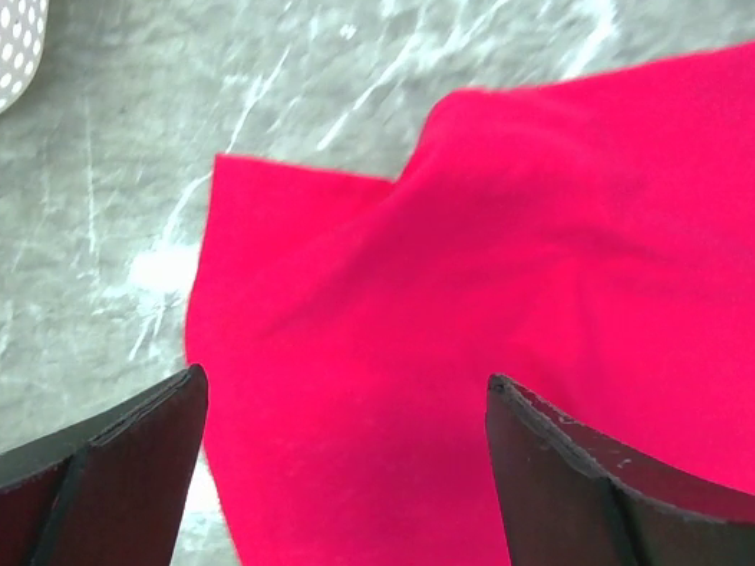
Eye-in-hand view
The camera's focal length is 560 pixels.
Along the line the hand is pointing, how far ahead of the fingertips does the red cloth at <606, 239> lie in mm? Digits only.
146
Left or right: which way must the jaws travel to line up with the red cloth at <606, 239>?
right
